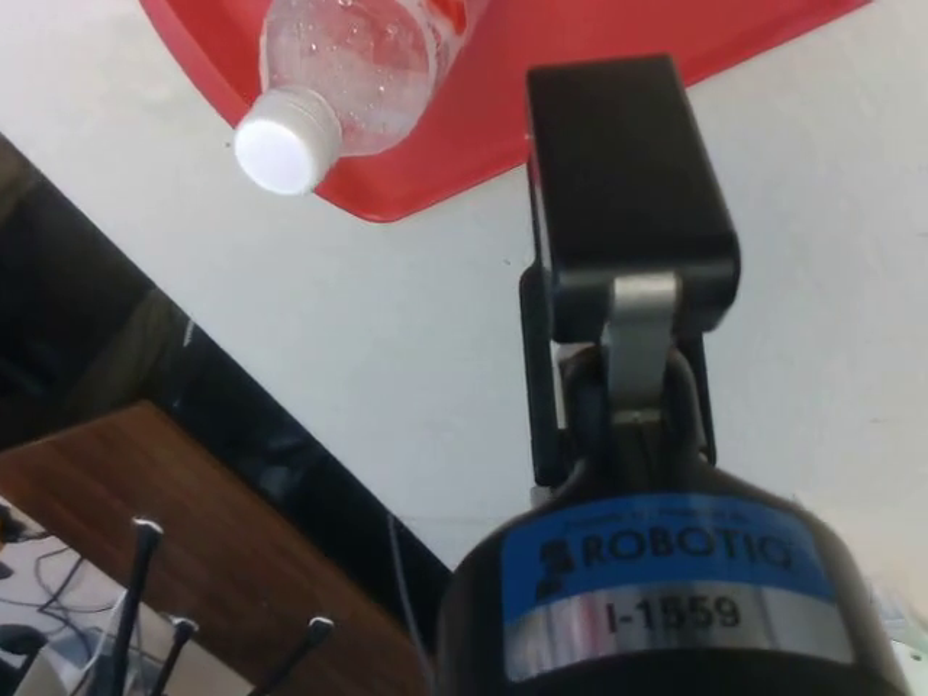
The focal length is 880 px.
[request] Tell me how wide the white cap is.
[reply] Maybe 32 mm.
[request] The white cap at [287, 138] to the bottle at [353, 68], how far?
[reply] Close to 41 mm.
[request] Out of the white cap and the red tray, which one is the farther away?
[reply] The red tray sits farther back.
